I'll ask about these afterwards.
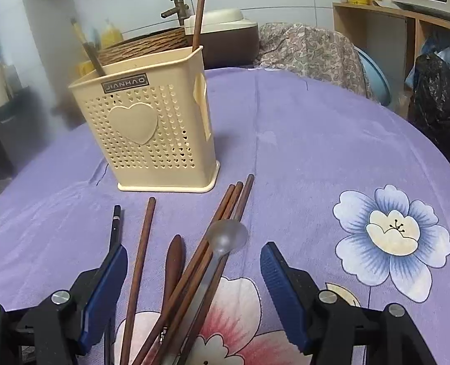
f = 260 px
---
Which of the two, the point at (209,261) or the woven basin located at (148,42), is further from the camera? the woven basin located at (148,42)
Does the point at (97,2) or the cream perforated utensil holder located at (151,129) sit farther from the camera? the point at (97,2)
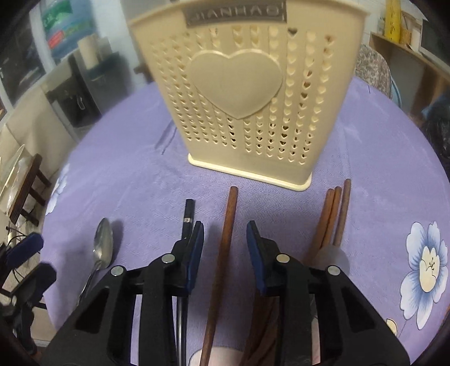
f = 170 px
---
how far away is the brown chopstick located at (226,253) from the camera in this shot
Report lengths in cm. 12.9 cm
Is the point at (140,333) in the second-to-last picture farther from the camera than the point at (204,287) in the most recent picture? yep
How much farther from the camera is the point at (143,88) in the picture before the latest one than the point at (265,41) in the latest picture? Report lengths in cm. 15.5 cm
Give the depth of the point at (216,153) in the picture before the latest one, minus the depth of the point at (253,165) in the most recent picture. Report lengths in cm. 20.1 cm
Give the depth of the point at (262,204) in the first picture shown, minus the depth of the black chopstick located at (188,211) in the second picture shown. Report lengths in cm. 11.6 cm
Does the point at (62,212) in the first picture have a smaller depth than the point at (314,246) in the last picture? nope
